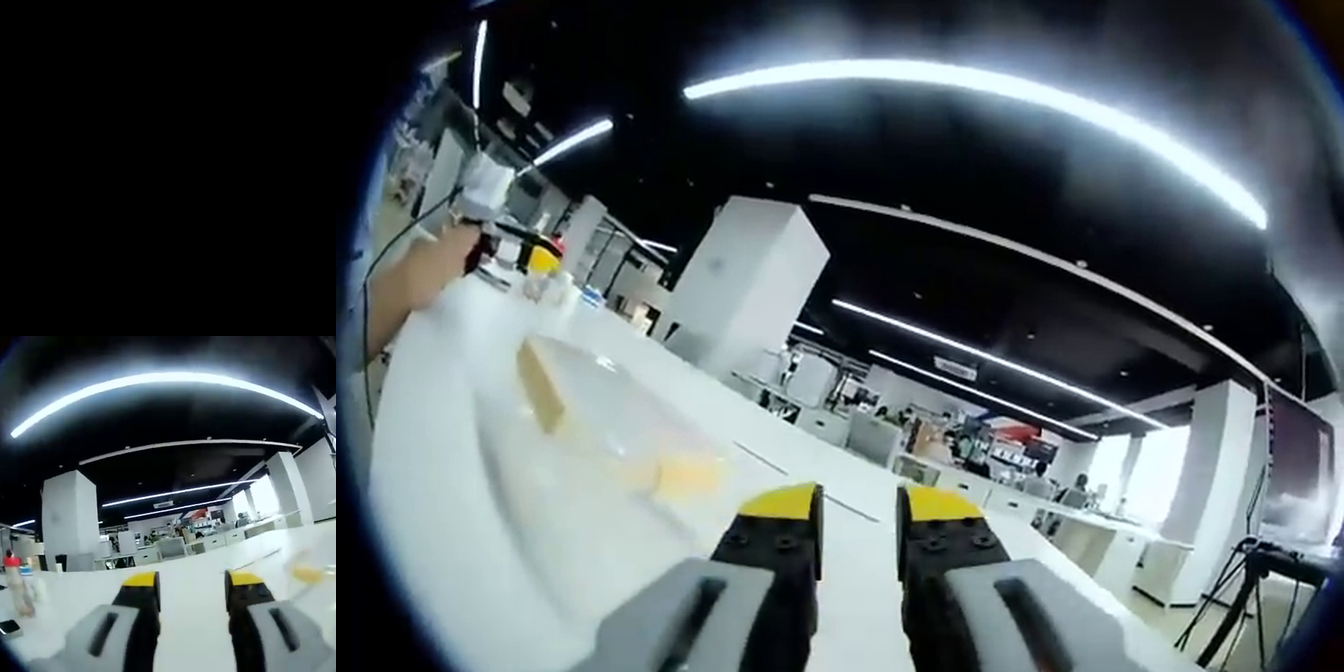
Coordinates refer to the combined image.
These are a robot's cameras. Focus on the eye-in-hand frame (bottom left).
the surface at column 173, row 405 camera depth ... 189.1 cm
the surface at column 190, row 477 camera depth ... 428.3 cm
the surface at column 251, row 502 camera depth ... 460.0 cm
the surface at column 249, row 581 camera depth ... 7.3 cm
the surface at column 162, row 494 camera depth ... 480.1 cm
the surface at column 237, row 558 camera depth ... 60.2 cm
